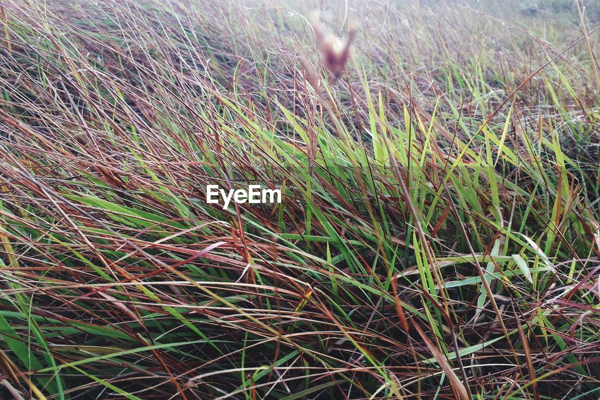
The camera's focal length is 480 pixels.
### Could you tell me the width of the dried seed pod near (333, 48) in cm?
1.3 centimetres

### Depth reading at the dried seed pod near (333, 48) in cm?
16.7 centimetres

